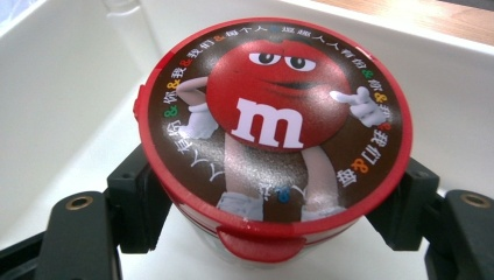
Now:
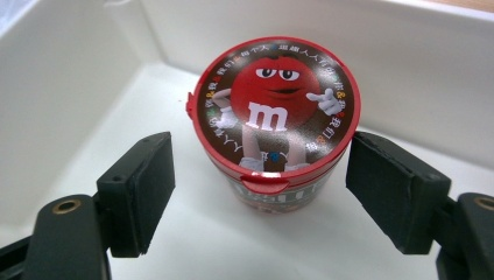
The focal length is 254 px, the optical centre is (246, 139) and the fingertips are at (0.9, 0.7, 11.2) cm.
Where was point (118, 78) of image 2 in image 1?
[115, 88]
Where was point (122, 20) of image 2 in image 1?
[125, 30]
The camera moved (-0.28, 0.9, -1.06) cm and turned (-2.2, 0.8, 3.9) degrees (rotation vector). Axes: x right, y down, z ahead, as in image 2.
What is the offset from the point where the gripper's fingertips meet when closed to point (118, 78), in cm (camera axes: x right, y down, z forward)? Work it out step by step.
In image 1: (115, 88)
Lens distortion: small
Without the rotation = (115, 88) rotated by (2.2, -0.8, -3.9) degrees = (106, 87)
Disparity in x = 106 − 118 = -12 px
Pixels from centre = 106 − 246 = -140 px
Depth = (focal length × move right − pixels from centre × move ahead) ÷ disparity = (254 × (-0.28) − (-140) × (-1.06)) ÷ (-12) = (-71.12 − 148.4) ÷ (-12) = -219.52 ÷ (-12) = 18.3 cm
Right of the camera = (x − centre x) × depth ÷ focal length = (118 − 246) × 18.3 ÷ 254 = -9.2 cm
Down from the camera = (y − centre y) × depth ÷ focal length = (78 − 139) × 18.3 ÷ 254 = -4.4 cm
Offset = (right, down, depth) − fingertips = (-9.2, -4.4, 18.3) − (0.9, 0.7, 11.2) = (-10.1, -5.1, 7.1) cm
Would the fingertips close on that exact spot? no
